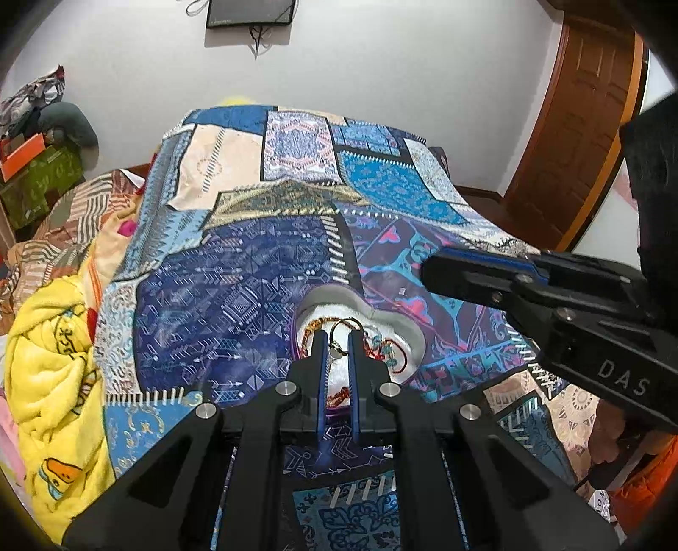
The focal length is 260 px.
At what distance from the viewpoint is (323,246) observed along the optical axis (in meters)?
0.256

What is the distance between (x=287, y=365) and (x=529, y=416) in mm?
236

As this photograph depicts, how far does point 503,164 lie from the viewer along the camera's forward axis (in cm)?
175.9

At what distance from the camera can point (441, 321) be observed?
0.793ft

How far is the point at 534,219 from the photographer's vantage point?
62.88 inches

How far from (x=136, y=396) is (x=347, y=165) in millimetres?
576

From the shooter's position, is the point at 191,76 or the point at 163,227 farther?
the point at 191,76

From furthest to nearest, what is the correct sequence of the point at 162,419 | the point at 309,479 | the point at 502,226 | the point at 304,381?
the point at 502,226 > the point at 162,419 > the point at 309,479 > the point at 304,381

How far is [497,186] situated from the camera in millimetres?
1944

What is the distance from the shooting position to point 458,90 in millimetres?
1230

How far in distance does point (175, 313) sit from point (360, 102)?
145.3 cm

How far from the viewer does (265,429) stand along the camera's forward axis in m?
0.061

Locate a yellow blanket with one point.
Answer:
(51, 364)

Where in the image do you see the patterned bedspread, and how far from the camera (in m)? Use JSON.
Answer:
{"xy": [237, 288], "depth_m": 0.211}

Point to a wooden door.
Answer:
[581,118]

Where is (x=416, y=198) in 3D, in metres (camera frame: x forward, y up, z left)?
(0.551, 0.167, -0.170)

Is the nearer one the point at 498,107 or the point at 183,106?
the point at 183,106

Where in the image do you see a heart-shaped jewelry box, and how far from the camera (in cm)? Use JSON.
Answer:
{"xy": [403, 326], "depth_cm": 19.9}

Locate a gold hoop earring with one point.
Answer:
(344, 328)

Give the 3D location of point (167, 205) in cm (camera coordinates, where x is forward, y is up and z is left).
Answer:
(31.6, 10.1, 25.7)

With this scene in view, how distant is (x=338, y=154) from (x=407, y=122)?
1.102 metres

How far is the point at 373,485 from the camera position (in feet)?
0.404
